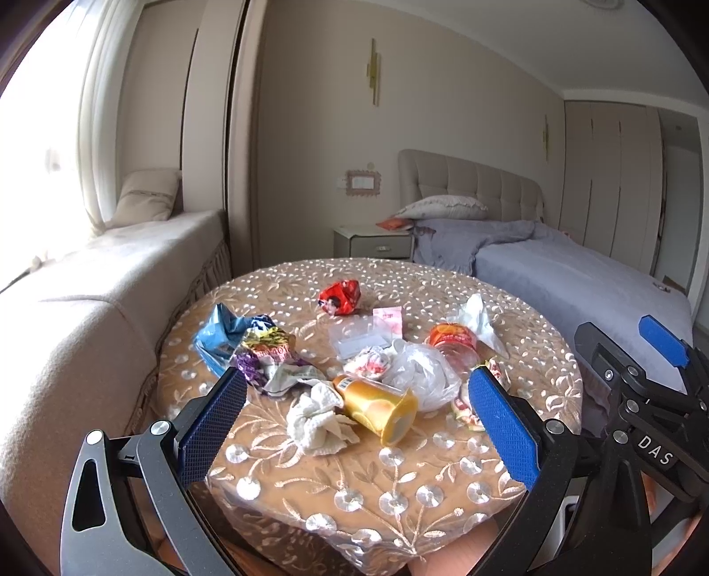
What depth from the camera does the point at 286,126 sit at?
5.087ft

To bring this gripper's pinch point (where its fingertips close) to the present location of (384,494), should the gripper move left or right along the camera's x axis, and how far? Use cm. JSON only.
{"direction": "right", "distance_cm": 2.5}

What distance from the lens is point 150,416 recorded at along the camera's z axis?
262mm

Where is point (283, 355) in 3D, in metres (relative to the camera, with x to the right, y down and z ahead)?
(-0.080, 0.065, 0.289)

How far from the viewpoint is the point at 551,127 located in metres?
2.22

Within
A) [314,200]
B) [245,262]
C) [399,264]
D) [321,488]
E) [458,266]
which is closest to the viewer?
[321,488]

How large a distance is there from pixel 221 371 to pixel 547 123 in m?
3.81

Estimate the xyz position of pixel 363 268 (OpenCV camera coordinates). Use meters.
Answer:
(0.019, -0.077, 0.752)

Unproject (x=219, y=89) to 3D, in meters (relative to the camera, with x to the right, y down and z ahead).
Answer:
(-0.735, -1.114, 1.010)

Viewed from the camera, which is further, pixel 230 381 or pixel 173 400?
pixel 173 400

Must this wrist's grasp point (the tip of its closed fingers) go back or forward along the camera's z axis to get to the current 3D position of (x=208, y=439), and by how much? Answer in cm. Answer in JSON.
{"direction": "back", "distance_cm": 5.9}

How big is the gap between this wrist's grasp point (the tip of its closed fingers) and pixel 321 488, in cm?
14.9

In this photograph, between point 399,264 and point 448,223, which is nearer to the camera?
point 399,264

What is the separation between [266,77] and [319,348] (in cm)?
190.7

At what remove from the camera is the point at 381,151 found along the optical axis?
1.85 m

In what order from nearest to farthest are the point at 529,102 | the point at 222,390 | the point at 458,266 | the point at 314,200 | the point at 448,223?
the point at 222,390 → the point at 458,266 → the point at 448,223 → the point at 314,200 → the point at 529,102

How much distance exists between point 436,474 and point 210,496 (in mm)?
207

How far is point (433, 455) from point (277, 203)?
6.009 feet

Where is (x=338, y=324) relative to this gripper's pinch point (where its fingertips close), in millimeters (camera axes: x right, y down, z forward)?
(-30, 12, 335)

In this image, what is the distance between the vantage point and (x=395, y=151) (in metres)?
1.88

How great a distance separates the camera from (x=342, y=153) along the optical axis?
1766mm

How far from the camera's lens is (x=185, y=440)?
0.198 feet

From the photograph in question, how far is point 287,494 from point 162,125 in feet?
5.71

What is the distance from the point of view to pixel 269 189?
5.556 feet

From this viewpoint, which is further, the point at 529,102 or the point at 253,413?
the point at 529,102

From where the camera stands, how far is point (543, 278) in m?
0.96

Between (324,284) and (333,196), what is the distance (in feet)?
4.70
